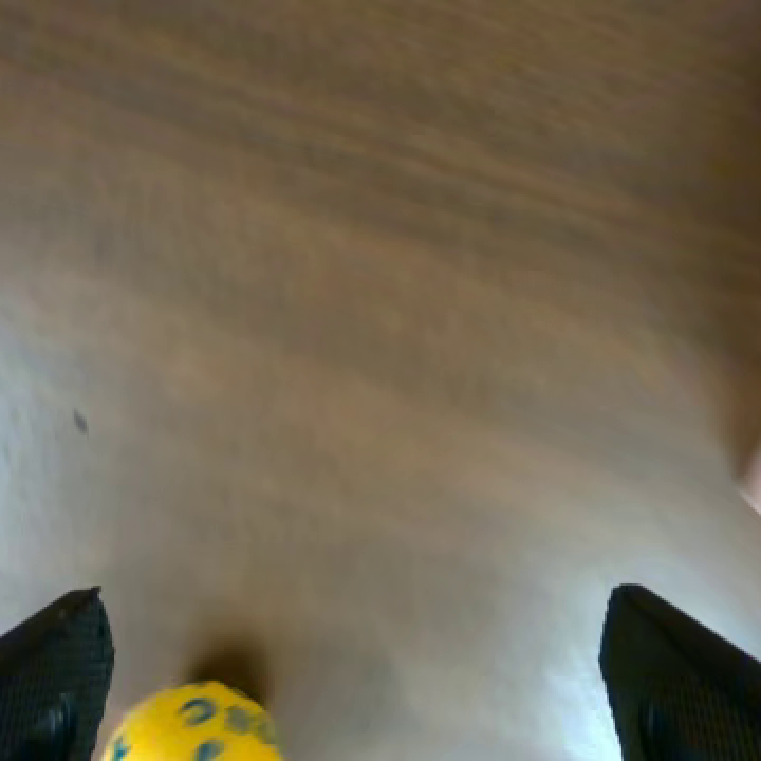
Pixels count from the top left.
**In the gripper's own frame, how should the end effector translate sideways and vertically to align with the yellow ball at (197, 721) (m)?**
0.057 metres to the left, 0.141 metres down

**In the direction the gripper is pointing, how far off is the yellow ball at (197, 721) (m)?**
about 0.092 metres

